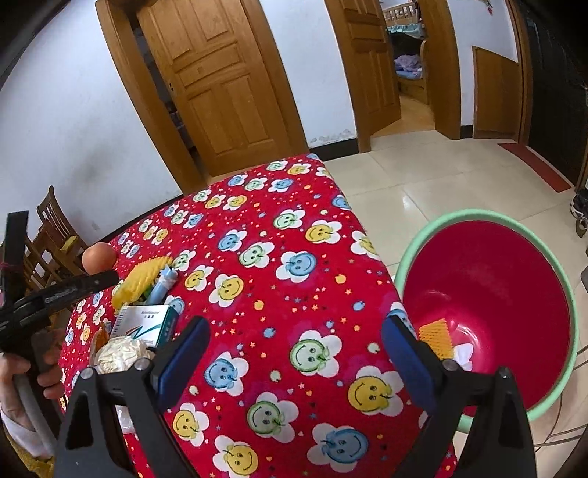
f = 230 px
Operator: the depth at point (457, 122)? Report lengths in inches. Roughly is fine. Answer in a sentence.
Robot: Looking through the camera, point (457, 122) is about 49 in away.
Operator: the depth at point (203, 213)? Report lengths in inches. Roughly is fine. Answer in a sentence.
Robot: Looking through the camera, point (203, 213) is about 13 in away.
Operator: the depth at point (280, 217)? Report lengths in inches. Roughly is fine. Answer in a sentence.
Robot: Looking through the camera, point (280, 217) is about 11 in away.
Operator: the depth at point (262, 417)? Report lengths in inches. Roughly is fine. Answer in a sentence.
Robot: Looking through the camera, point (262, 417) is about 5 in away.
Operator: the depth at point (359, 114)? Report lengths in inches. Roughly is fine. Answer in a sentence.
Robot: Looking through the camera, point (359, 114) is about 49 in away.
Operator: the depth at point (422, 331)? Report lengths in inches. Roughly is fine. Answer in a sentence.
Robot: Looking through the camera, point (422, 331) is about 13 in away.
